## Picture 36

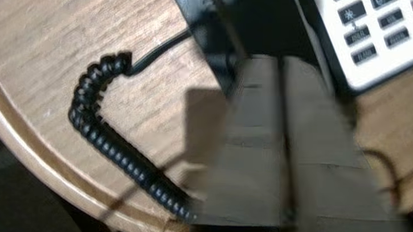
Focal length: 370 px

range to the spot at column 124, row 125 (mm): 258
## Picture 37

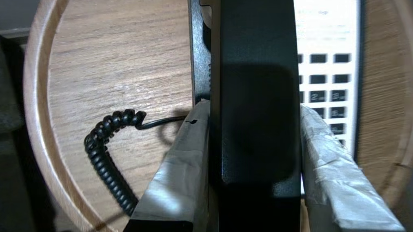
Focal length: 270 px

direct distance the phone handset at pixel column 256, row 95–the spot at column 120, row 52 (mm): 175
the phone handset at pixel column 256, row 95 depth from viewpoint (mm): 118
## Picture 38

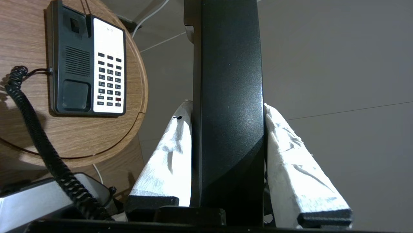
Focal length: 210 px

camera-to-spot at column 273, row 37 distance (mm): 838
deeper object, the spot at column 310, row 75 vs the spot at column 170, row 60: spot at column 170, row 60
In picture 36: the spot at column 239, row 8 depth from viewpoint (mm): 177
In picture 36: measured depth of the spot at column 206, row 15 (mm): 195
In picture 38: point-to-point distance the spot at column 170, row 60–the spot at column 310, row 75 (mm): 677
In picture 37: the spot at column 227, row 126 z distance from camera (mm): 114
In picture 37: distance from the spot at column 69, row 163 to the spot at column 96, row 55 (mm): 102
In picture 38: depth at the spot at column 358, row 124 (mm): 721
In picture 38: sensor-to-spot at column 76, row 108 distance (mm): 420
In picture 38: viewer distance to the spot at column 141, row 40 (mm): 976
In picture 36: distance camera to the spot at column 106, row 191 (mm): 267
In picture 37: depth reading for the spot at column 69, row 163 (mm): 251
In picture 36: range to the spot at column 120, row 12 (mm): 239
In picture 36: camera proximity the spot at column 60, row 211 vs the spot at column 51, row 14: spot at column 51, row 14
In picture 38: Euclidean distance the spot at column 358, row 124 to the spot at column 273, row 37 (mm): 452
